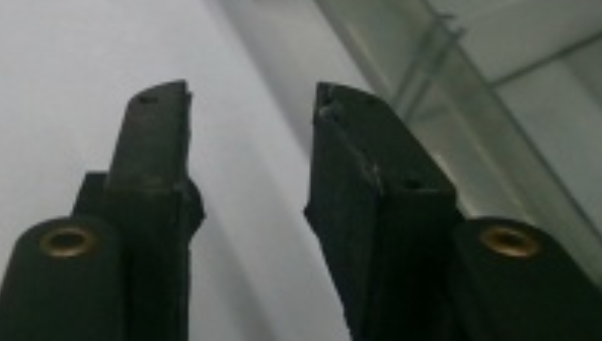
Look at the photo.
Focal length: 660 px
From the viewpoint of this photo, the point at column 44, row 248 is 0.066 m away.
From the point at column 469, row 172 to the point at column 38, row 205 it is 0.089 m.
The z-distance from the camera to the point at column 448, row 144 is 0.134 m.
